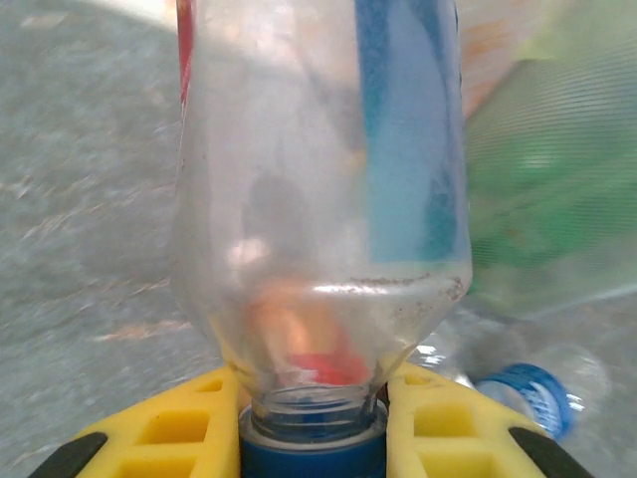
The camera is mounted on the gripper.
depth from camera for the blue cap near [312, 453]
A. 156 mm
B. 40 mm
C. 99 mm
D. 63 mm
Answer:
D.
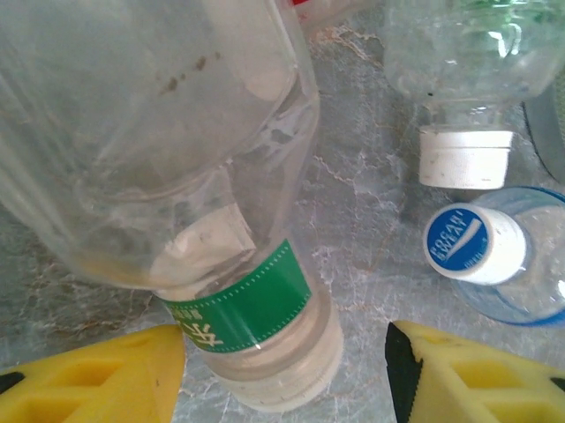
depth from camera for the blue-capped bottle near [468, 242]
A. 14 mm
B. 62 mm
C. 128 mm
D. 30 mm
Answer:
C.
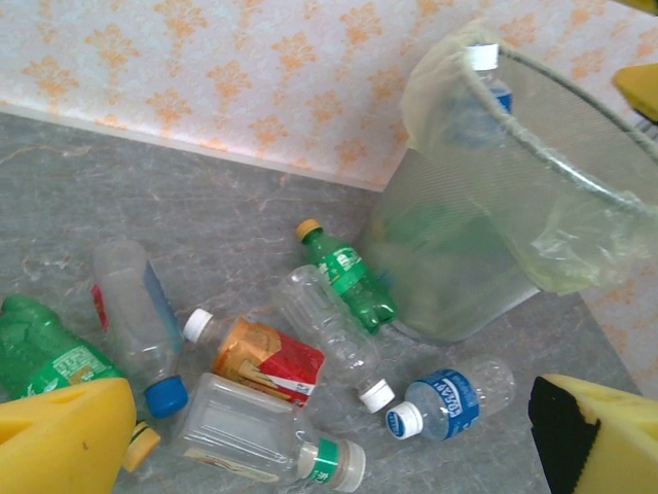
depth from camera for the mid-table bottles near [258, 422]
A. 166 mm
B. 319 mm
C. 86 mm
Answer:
B.
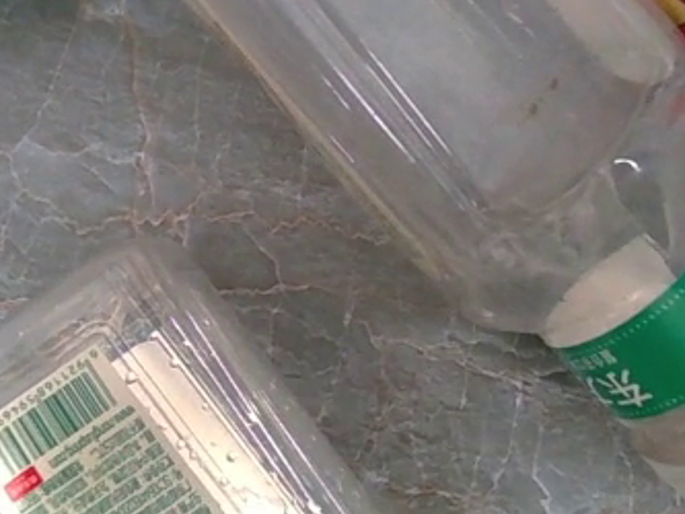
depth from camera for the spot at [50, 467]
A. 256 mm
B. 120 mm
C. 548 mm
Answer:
B.
